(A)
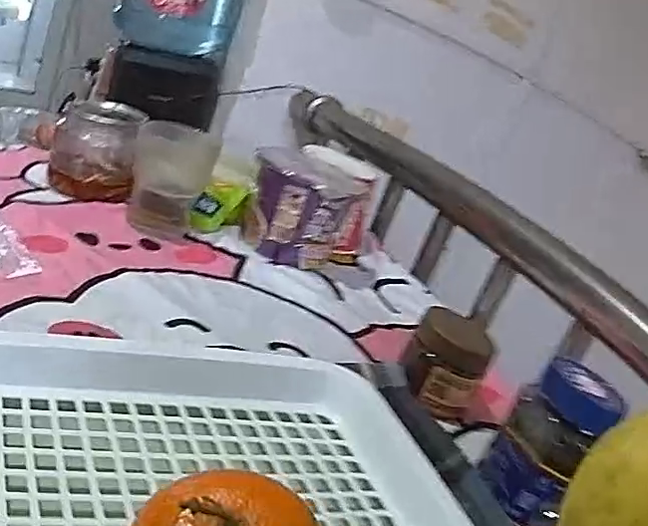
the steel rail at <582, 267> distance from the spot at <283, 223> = 12.7in.
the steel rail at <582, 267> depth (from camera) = 24.3in.
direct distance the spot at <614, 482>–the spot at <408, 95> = 50.6in.
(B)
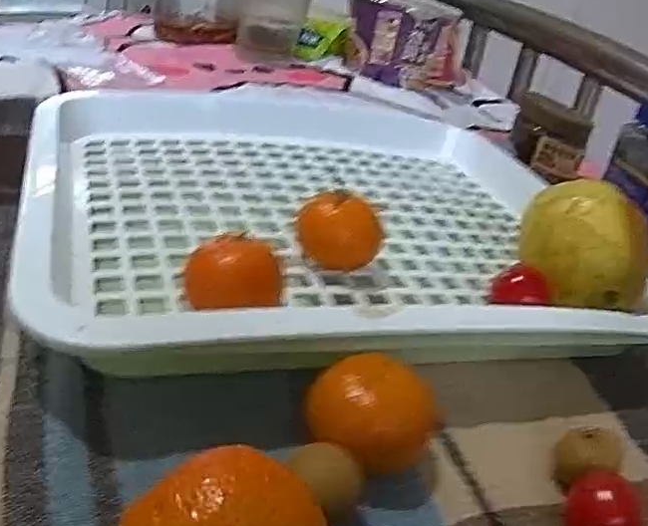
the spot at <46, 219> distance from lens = 8.5in.
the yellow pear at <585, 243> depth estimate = 10.3in.
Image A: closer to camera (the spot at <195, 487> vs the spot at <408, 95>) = The spot at <195, 487>.
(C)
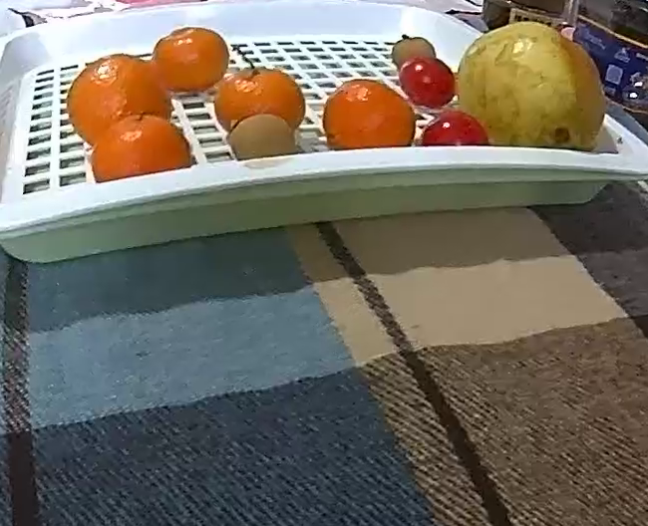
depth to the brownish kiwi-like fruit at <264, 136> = 9.2in.
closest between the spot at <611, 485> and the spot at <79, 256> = The spot at <611, 485>.
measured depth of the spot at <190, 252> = 8.6in.
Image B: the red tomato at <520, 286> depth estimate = 10.1in.
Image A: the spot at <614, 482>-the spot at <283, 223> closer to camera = The spot at <614, 482>.
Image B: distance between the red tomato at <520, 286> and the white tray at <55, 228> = 7.5in.
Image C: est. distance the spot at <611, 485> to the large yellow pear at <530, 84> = 6.5in.
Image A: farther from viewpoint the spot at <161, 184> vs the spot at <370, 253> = The spot at <370, 253>.
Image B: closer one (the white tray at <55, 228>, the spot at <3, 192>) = The white tray at <55, 228>.
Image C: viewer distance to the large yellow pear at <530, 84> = 9.6in.
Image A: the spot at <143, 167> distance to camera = 23.9in.
